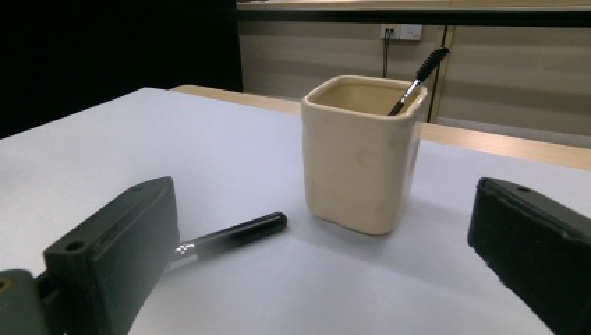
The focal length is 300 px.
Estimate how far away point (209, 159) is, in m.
0.373
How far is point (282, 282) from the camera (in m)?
0.219
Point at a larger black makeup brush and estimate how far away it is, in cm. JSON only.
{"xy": [233, 236], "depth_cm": 24.4}
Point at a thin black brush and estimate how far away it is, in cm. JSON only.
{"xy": [418, 80], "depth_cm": 23.4}
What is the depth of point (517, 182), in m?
0.301
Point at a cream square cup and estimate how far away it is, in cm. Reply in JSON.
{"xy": [360, 161], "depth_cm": 21.2}
